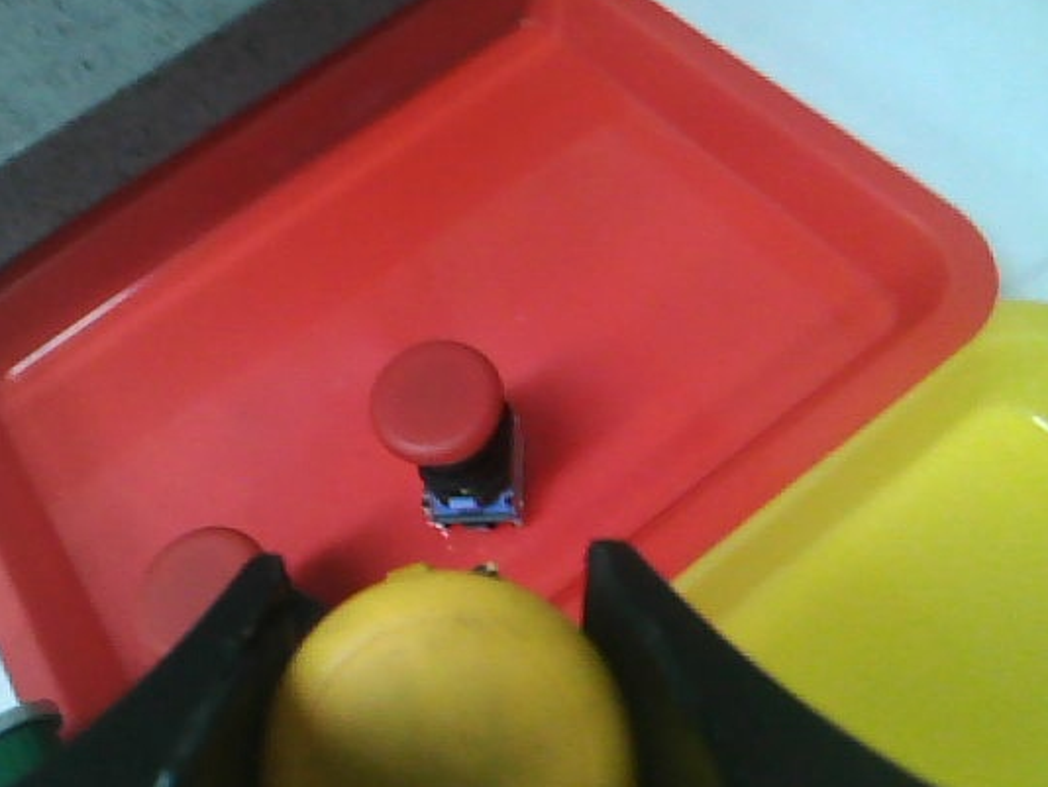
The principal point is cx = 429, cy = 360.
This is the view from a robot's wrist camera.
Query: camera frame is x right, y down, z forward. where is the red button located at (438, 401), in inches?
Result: (0.1, 0.5, 10.6)
